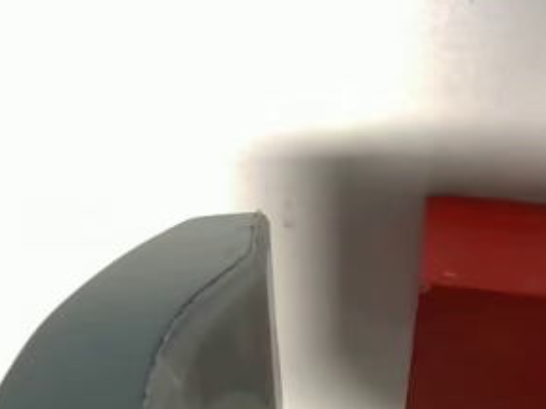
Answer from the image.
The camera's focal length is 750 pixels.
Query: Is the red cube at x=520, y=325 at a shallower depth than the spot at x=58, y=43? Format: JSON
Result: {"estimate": true}
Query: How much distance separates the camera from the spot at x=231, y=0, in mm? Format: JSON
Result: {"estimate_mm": 166}
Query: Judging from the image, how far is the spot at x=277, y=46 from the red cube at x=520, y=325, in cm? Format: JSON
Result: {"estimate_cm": 7.8}
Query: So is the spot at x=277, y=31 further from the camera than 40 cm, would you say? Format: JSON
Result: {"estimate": false}
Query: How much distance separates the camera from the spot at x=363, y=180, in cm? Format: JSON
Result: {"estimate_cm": 17.9}
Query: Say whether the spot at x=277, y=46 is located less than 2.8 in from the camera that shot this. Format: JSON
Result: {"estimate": false}
